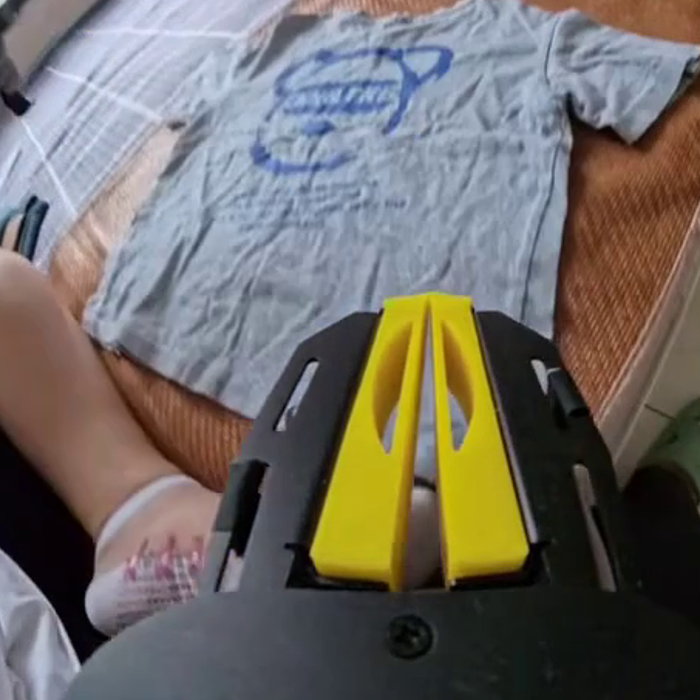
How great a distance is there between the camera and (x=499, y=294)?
0.875ft

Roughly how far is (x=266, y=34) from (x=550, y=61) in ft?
1.552

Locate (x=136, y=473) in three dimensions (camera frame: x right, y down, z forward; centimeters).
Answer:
(-16.6, 9.5, 31.4)

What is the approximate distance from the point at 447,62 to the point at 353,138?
129 millimetres

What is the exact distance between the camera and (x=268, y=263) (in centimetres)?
37.4

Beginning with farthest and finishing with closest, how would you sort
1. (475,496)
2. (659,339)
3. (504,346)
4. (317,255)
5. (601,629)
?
(317,255) > (659,339) > (504,346) > (475,496) > (601,629)

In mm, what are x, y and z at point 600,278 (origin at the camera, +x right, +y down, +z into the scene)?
(162, -45, 248)

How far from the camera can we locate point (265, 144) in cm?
45.0

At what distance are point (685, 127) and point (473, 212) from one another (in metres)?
0.200

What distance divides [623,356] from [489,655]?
0.242 metres

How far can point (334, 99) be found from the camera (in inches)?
16.83

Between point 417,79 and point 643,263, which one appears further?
point 417,79

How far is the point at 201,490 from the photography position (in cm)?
30.6

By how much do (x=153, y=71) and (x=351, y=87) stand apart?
56.5cm

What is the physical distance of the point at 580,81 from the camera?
0.954 feet

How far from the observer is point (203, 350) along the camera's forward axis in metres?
0.372

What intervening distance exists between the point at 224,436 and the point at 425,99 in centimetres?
34.7

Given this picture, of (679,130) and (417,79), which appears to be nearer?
(679,130)

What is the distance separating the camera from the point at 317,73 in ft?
1.513

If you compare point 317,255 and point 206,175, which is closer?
point 317,255

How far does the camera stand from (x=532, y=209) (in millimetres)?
278

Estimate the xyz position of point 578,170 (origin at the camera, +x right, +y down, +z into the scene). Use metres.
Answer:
(0.167, -0.134, 0.274)

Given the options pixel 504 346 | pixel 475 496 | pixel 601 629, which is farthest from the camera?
pixel 504 346
